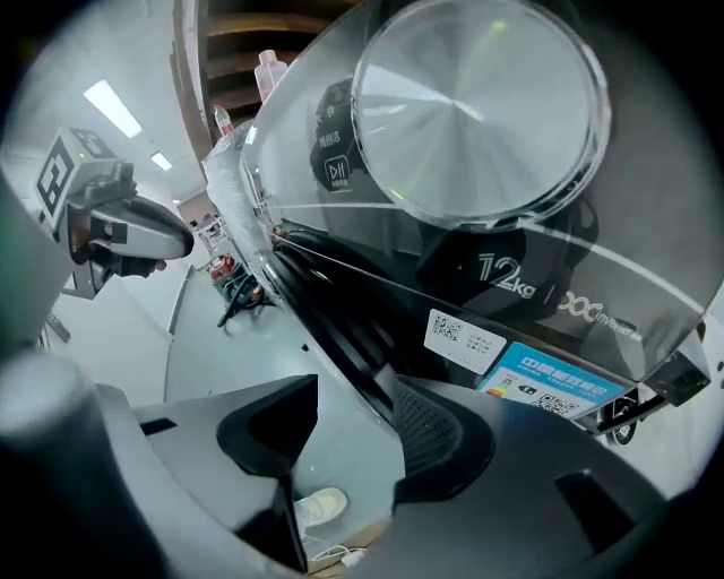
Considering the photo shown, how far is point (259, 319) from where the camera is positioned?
116.9 centimetres

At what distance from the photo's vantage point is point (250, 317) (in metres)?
1.213

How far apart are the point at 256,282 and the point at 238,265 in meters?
0.207

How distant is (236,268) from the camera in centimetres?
119.9

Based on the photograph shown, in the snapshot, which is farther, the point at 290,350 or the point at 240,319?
the point at 240,319

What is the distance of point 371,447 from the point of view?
50.4 centimetres

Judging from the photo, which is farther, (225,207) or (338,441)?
(225,207)

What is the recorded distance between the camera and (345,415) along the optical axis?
612mm

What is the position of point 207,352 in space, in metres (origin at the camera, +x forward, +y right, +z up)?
(1.017, -1.180, -0.481)

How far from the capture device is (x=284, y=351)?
91.8 cm

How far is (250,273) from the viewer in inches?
55.17

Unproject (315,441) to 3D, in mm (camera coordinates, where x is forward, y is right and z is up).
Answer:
(549, -183, -620)

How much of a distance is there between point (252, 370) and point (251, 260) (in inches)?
25.07

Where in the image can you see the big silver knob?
(475,109)

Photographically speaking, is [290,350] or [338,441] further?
[290,350]

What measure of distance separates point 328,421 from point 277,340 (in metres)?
0.589

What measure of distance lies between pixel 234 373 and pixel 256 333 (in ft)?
1.025

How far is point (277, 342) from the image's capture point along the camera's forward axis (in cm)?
97.9
